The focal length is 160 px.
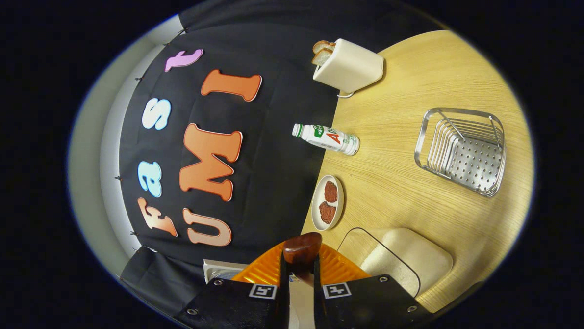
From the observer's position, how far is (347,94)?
51.3 centimetres

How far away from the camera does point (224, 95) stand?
0.586 metres

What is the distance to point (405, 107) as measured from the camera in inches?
9.46

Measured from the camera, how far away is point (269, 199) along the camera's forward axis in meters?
0.724

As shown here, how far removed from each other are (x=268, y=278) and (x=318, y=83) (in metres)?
0.756

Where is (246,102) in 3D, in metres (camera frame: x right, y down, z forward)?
(-0.194, -0.299, 0.609)

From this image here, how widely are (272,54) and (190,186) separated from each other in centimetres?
80.7

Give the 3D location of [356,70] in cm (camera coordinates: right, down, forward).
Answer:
(15.6, -27.1, 30.5)

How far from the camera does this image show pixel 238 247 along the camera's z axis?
0.774 m

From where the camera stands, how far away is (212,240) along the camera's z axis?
2.411 feet

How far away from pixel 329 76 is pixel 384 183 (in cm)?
36.4

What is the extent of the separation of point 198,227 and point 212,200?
0.242m

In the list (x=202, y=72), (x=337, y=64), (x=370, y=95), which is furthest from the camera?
(x=202, y=72)

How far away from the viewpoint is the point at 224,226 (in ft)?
2.369

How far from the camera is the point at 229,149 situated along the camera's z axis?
25.17 inches

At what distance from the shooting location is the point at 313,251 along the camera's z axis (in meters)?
0.092

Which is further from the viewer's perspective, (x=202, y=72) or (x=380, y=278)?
(x=202, y=72)

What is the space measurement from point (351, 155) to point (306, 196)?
1.278 feet

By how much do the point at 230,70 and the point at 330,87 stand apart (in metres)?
0.470

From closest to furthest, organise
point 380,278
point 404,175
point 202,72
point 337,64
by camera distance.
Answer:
1. point 380,278
2. point 404,175
3. point 337,64
4. point 202,72

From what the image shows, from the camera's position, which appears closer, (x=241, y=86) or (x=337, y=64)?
(x=337, y=64)

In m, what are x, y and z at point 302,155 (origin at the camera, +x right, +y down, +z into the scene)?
(0.045, -0.046, 0.697)
